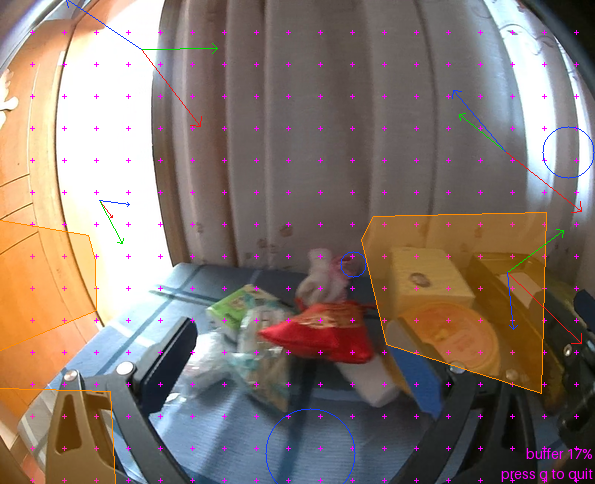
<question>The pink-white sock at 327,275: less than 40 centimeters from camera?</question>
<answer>yep</answer>
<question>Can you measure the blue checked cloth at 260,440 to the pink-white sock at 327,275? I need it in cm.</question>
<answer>Taking depth into account, the blue checked cloth at 260,440 and the pink-white sock at 327,275 are 19.3 centimeters apart.</answer>
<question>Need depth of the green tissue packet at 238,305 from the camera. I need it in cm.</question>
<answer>In camera coordinates, the green tissue packet at 238,305 has a depth of 23.9 centimeters.</answer>
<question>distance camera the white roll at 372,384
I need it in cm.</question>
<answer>The image puts the white roll at 372,384 at a depth of 13.8 centimeters.</answer>
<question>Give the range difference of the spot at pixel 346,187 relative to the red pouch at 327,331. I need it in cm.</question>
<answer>Along the optical axis, the spot at pixel 346,187 is offset behind the red pouch at 327,331 by 14.7 centimeters.</answer>
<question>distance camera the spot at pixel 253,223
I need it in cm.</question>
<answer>The camera sees the spot at pixel 253,223 at a depth of 32.7 centimeters.</answer>
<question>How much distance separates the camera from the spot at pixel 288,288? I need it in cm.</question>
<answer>The camera sees the spot at pixel 288,288 at a depth of 31.3 centimeters.</answer>
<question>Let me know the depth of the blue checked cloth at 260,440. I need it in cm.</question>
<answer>In this image, the depth of the blue checked cloth at 260,440 is roughly 11.7 centimeters.</answer>
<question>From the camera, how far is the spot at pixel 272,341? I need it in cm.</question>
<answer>In this image, the depth of the spot at pixel 272,341 is roughly 15.7 centimeters.</answer>
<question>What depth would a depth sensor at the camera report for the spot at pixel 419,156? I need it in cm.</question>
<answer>The spot at pixel 419,156 appears at a camera distance of 25.7 centimeters.</answer>
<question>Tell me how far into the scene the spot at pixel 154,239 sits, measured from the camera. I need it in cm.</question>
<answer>The spot at pixel 154,239 has a depth from the camera of 51.3 centimeters.</answer>
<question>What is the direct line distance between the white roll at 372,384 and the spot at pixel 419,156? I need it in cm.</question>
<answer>Measured point to point, the white roll at 372,384 and the spot at pixel 419,156 are 27.1 centimeters apart.</answer>
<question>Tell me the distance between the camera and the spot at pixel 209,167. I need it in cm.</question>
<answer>The distance from the camera to the spot at pixel 209,167 comes out to 29.5 centimeters.</answer>
